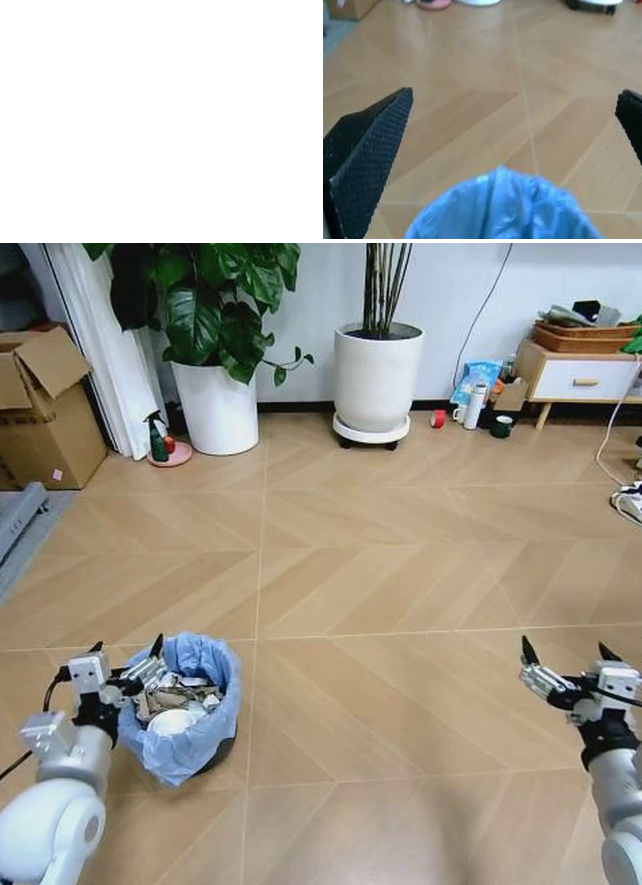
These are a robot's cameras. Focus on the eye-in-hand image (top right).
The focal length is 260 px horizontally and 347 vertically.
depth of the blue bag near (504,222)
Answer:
Somewhere near 13.5 inches.
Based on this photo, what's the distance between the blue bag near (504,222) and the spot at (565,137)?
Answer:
Approximately 19.7 inches.
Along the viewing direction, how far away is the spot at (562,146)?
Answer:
The depth is 29.9 inches.
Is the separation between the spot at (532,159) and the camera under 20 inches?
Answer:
No
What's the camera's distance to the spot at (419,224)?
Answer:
About 12.7 inches.
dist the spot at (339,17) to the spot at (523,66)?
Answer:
Around 36.0 inches.
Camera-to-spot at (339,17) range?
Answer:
Its depth is about 48.9 inches.
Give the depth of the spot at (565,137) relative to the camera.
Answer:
Approximately 30.9 inches.
